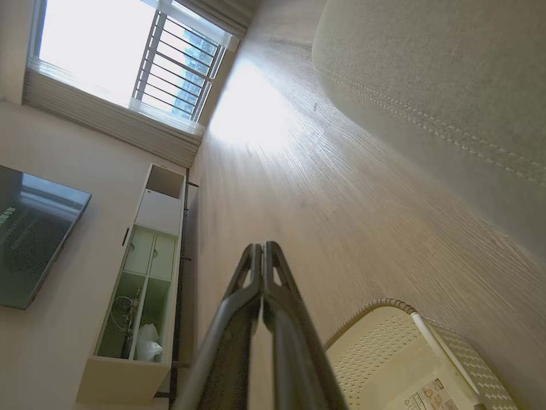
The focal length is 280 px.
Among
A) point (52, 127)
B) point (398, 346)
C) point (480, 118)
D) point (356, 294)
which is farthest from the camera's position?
point (52, 127)

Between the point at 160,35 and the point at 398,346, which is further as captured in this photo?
the point at 160,35

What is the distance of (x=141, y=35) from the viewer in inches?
118.44

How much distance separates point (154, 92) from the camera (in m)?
3.337

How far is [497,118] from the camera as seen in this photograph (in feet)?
0.499

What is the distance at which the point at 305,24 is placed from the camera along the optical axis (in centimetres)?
149.7

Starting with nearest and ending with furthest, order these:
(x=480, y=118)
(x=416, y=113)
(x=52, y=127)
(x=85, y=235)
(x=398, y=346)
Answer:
(x=480, y=118) < (x=416, y=113) < (x=398, y=346) < (x=85, y=235) < (x=52, y=127)

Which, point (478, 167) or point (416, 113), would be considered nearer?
point (478, 167)

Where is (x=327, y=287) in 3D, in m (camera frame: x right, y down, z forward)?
(0.141, 0.217, 0.748)

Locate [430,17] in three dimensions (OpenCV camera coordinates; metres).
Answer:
(0.110, -0.131, 0.198)

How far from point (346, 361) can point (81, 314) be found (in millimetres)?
1638

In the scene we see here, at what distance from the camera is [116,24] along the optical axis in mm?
2908

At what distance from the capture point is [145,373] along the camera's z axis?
1207 mm

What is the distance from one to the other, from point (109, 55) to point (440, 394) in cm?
385.0

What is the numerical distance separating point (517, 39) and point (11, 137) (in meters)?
3.397

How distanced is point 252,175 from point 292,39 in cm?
81.9

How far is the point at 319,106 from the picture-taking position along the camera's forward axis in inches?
42.82

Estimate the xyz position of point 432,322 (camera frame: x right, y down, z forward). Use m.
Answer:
(0.223, 0.165, 0.403)

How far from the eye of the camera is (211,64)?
10.892 feet

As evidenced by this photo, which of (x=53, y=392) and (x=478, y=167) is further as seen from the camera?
(x=53, y=392)

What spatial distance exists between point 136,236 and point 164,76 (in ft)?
7.653

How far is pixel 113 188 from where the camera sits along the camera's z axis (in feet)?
8.383

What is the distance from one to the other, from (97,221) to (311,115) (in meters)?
1.892
